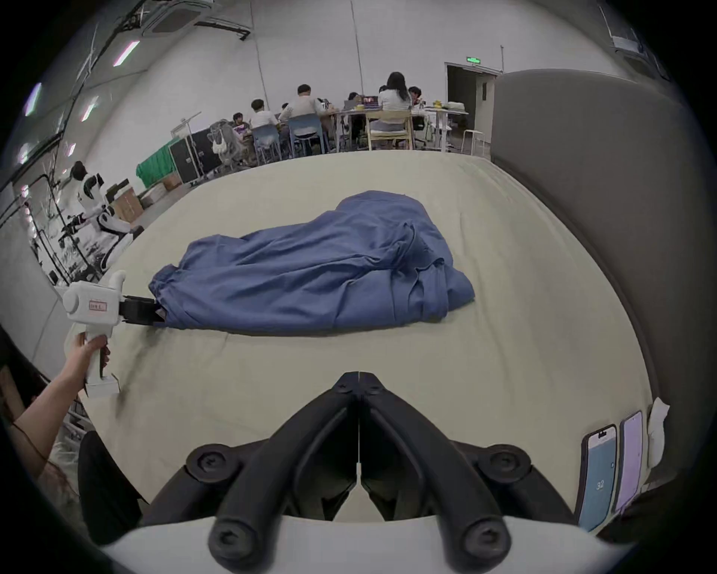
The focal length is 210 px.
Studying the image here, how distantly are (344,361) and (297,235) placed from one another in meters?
0.295

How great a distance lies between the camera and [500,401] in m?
0.185

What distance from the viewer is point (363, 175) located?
2.306 ft

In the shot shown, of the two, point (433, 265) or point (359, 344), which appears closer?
point (359, 344)

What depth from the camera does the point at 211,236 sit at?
1.506 feet

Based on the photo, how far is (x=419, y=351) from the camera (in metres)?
0.245

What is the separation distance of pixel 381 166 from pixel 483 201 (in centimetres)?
45.0

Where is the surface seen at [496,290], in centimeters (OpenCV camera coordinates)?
(22.1, 0.6, 29.6)

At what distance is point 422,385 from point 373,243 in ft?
0.839

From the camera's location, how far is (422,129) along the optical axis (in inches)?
125.18

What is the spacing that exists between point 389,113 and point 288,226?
8.000 feet

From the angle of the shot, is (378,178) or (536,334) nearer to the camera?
(536,334)

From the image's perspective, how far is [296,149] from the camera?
277.9 cm

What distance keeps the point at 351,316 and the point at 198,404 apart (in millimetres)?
249

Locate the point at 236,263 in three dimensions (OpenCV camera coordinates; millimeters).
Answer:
(-251, -50, 389)

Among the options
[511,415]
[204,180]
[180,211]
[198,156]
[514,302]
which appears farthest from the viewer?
[204,180]

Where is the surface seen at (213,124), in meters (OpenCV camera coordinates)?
(-2.407, -2.705, 2.272)

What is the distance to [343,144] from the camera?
10.863 ft

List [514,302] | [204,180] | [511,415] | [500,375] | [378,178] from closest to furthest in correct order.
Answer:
[511,415] → [500,375] → [514,302] → [378,178] → [204,180]

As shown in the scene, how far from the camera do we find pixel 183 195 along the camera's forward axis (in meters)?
3.534

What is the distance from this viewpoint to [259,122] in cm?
238.4

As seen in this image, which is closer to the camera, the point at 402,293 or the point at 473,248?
the point at 402,293

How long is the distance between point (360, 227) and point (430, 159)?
28.29 inches
